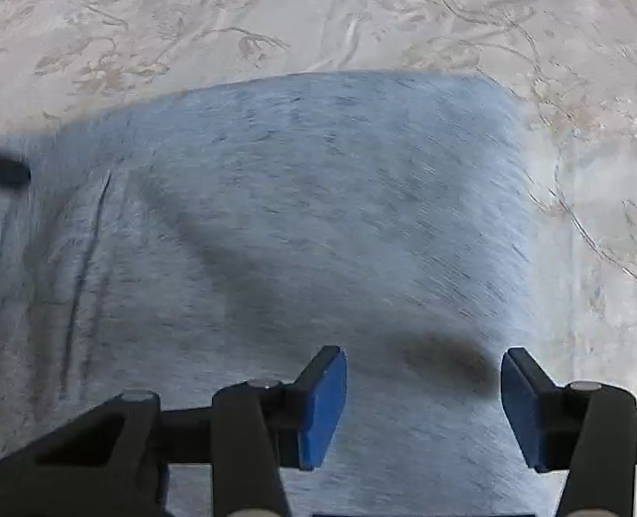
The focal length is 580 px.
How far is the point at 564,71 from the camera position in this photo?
0.350 m

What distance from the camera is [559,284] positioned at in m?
0.270

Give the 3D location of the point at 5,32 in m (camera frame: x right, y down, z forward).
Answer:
(-0.411, -0.272, 0.613)

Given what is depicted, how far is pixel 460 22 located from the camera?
0.401 m

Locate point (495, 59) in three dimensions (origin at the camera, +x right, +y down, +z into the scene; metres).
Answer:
(0.120, -0.139, 0.370)

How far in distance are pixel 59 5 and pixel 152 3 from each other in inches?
6.67

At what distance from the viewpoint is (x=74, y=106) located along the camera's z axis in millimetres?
468

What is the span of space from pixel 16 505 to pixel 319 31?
1.404ft

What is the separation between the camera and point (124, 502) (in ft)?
0.208

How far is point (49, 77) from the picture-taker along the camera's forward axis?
1.678ft

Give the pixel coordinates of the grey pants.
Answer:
[272, 239]

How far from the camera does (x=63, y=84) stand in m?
0.494

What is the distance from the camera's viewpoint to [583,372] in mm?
242
